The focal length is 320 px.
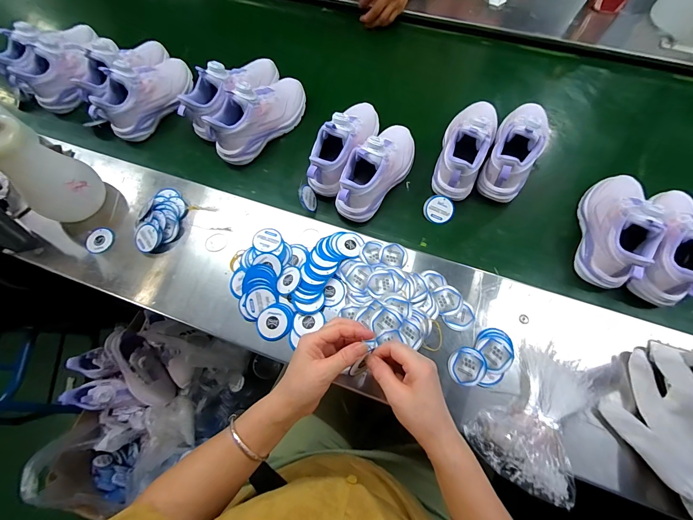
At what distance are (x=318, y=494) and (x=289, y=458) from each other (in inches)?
7.60

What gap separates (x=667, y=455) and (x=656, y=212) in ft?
1.02

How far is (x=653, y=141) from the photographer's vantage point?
0.61 meters

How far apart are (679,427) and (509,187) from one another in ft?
1.26

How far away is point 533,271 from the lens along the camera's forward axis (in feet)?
1.78

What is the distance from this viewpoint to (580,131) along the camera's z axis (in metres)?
0.60

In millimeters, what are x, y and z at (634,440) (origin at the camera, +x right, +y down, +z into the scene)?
(358, 224, 391)

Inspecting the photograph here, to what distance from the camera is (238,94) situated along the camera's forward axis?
54.5 cm

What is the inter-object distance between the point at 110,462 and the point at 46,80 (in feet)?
3.05

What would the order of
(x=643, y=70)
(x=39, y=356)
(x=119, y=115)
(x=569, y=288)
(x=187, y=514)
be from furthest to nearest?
(x=39, y=356) → (x=643, y=70) → (x=119, y=115) → (x=569, y=288) → (x=187, y=514)

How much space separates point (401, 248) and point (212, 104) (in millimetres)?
444

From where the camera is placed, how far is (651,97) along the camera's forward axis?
0.64 meters

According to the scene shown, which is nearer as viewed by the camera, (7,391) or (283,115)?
(283,115)

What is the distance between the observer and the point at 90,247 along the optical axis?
53.4cm

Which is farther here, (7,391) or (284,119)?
(7,391)

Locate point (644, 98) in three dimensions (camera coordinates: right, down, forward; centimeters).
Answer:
(60.3, -32.7, 63.9)

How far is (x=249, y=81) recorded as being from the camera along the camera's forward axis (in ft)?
2.05

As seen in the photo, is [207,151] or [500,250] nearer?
[500,250]

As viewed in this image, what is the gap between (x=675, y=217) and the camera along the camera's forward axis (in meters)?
0.47

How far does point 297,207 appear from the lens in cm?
58.6

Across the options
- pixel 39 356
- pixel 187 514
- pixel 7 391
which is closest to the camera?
pixel 187 514

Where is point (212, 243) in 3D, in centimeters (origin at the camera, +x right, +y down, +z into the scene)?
(-22.9, -2.9, 53.9)

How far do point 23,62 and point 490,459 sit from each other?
3.553 feet
